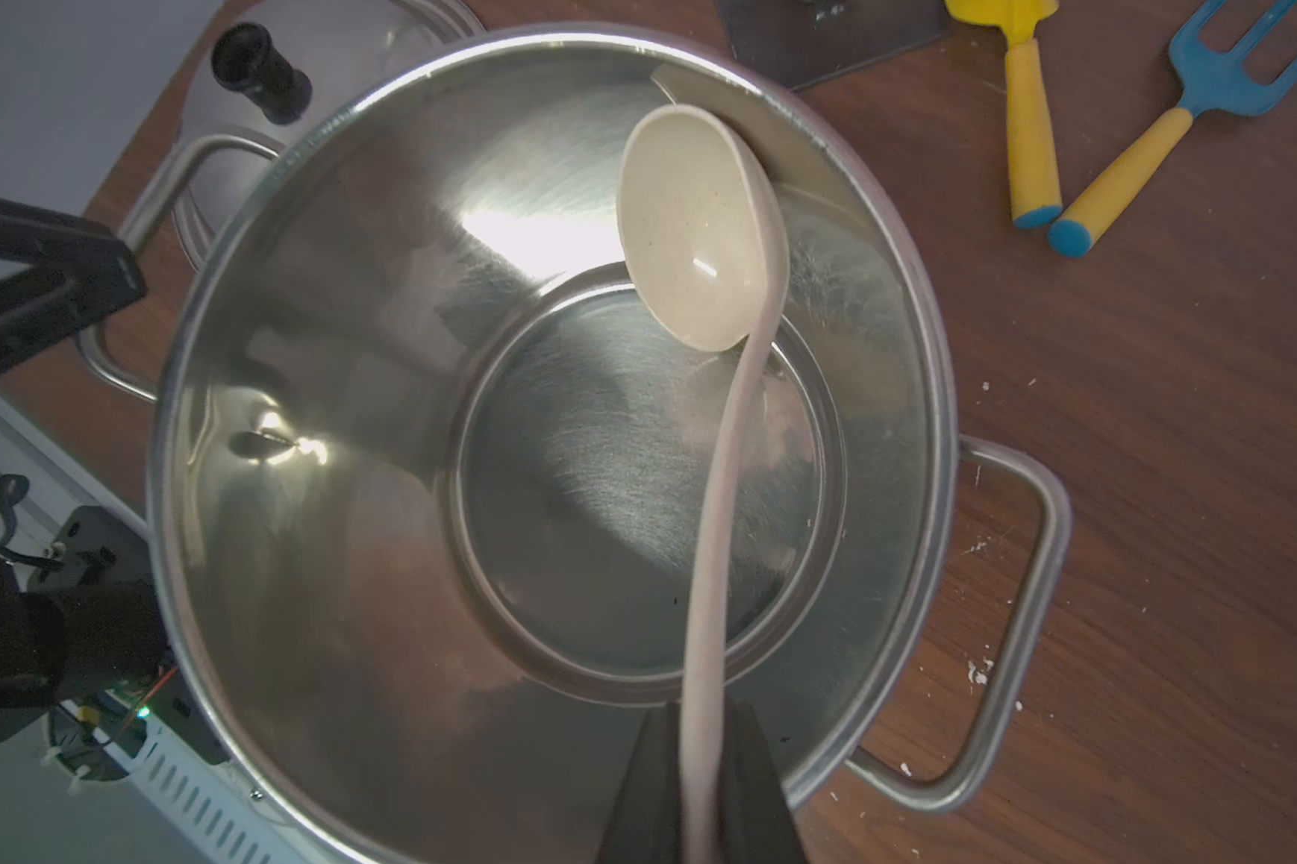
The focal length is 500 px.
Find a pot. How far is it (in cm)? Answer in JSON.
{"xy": [433, 424], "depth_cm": 27.1}
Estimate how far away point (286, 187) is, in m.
0.181
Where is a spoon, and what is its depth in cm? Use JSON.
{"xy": [697, 207], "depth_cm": 18.8}
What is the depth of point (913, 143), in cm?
32.9
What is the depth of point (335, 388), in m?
0.230
